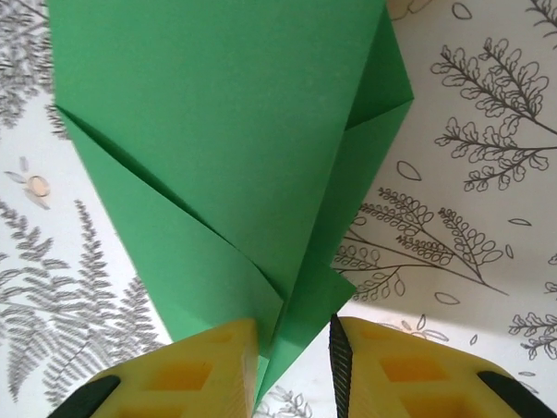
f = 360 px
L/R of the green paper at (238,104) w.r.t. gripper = Left
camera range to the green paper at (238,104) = 67 mm
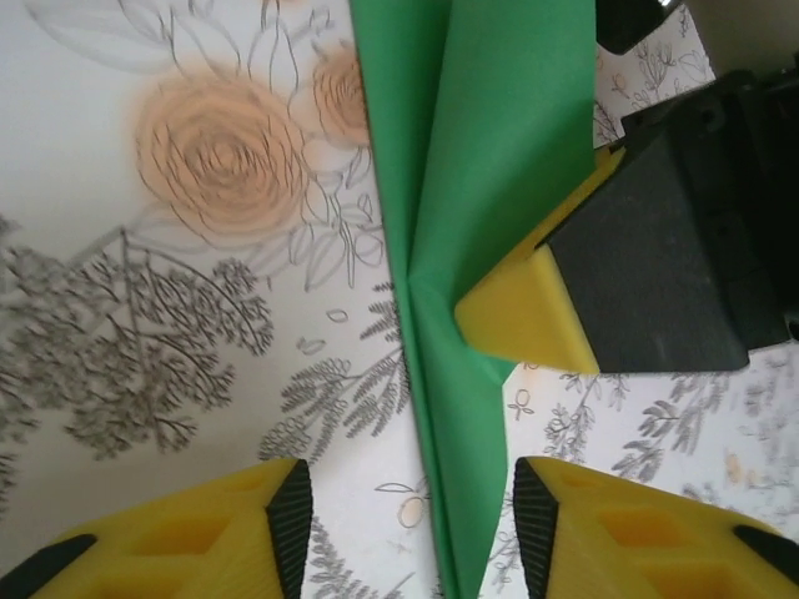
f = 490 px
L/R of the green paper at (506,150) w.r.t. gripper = Right
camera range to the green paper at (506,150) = 127 mm
